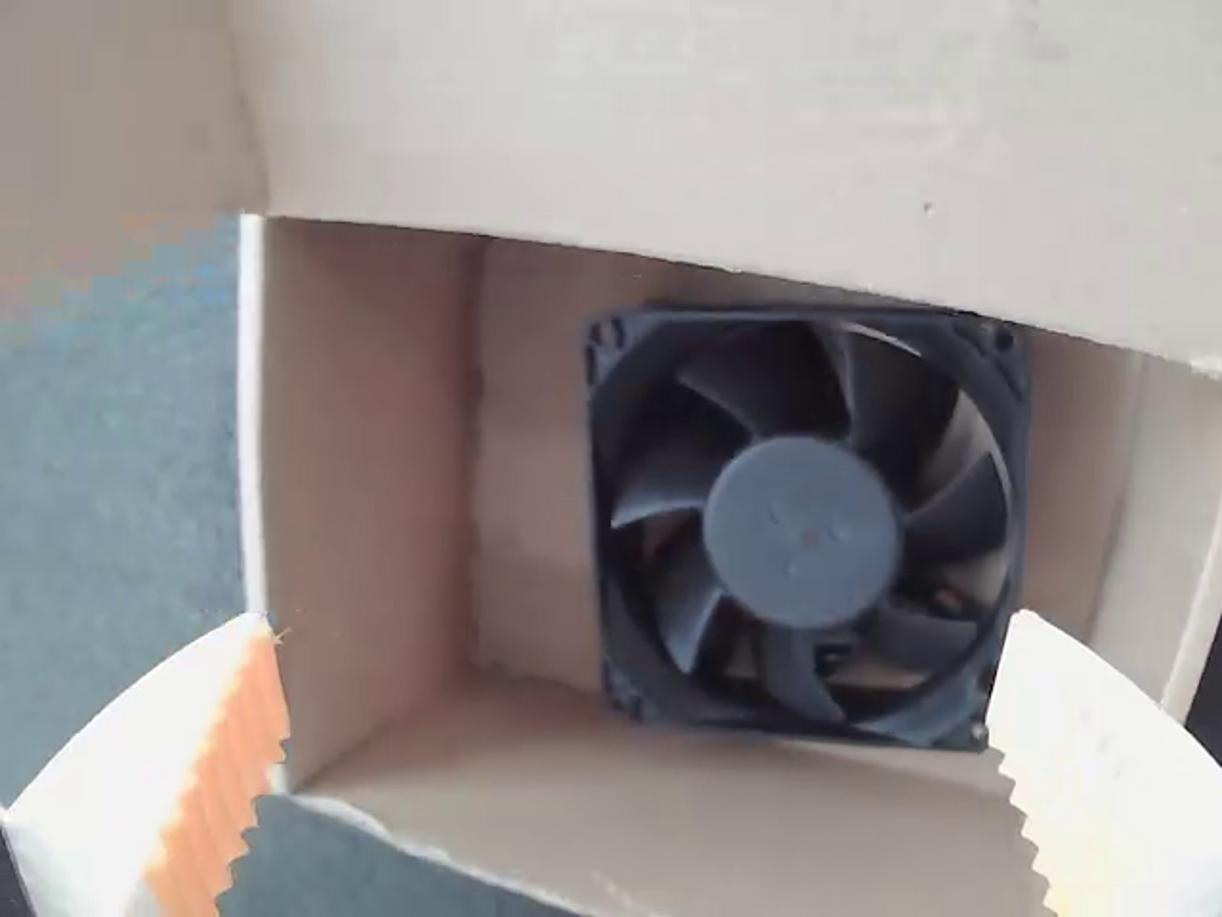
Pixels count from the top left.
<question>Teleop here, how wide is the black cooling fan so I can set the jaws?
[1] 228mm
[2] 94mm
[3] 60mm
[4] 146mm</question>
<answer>[2] 94mm</answer>
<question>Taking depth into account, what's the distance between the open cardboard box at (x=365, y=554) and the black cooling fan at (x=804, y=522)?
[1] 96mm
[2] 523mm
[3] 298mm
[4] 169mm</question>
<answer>[1] 96mm</answer>
